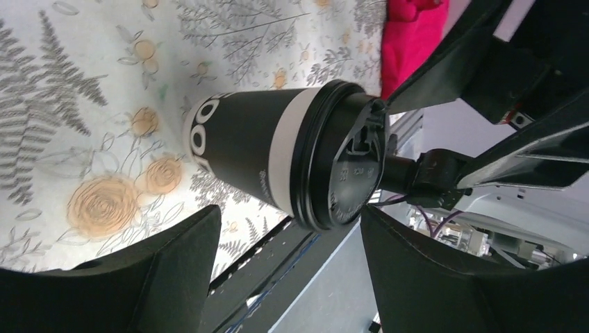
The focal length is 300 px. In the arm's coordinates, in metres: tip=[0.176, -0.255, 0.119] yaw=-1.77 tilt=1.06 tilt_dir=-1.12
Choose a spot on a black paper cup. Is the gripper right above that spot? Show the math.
Black paper cup: pixel (291, 143)
Where the gripper would land: (290, 206)
Error right in the picture ≈ 0.005 m
Error up in the picture ≈ 0.031 m
Picture right, in the arm's axes = (cos(yaw), sin(yaw)) = (cos(-1.77), sin(-1.77)) = (-0.198, -0.980)
Picture up, in the arm's axes = (-sin(yaw), cos(yaw)) = (0.980, -0.198)
Move = error right * picture right + error up * picture up = 0.005 * (-0.198, -0.980) + 0.031 * (0.980, -0.198) = (0.029, -0.011) m
Goal = tip + move = (0.176, -0.255) + (0.029, -0.011) = (0.205, -0.266) m
Length of the move = sqrt(0.029^2 + (-0.011)^2) = 0.031 m
Lined up (within 0.02 m)? 0.031 >= 0.02, so no
